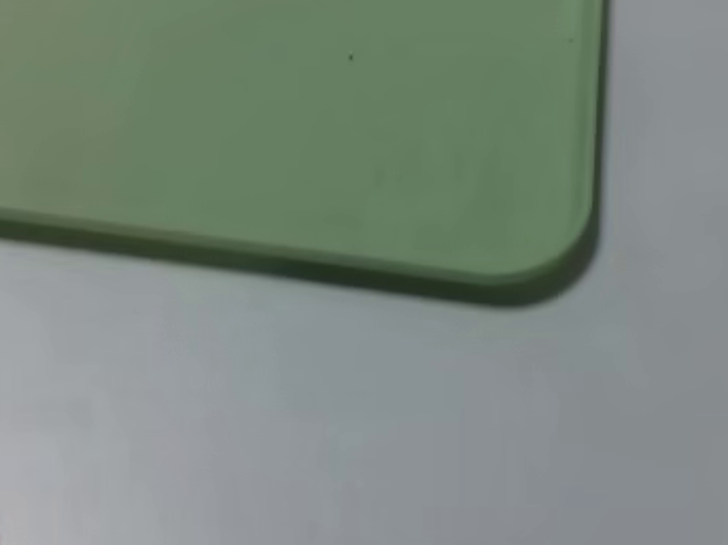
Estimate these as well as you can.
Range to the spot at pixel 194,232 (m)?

Around 0.396 m.

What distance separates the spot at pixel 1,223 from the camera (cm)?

The spot at pixel 1,223 sits about 40.1 cm away.

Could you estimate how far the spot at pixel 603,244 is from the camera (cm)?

It's about 40.3 cm away.

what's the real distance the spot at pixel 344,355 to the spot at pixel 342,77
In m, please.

It comes to 0.102 m.

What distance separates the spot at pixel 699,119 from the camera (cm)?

The depth is 42.8 cm.

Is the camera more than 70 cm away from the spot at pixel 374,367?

No.

